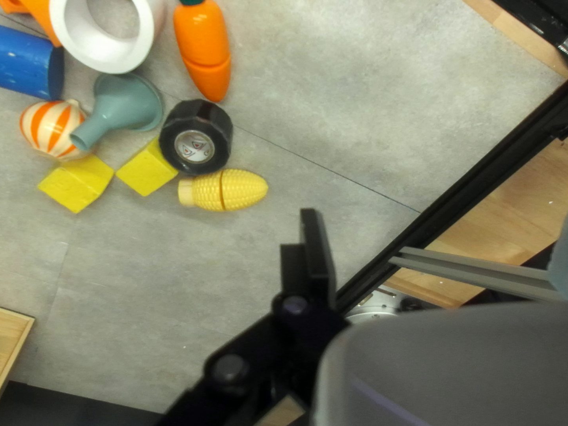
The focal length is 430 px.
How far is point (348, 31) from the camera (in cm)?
30.3
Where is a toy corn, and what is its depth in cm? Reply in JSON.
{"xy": [223, 191], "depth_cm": 36.7}
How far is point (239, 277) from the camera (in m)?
0.504
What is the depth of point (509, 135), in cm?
35.5
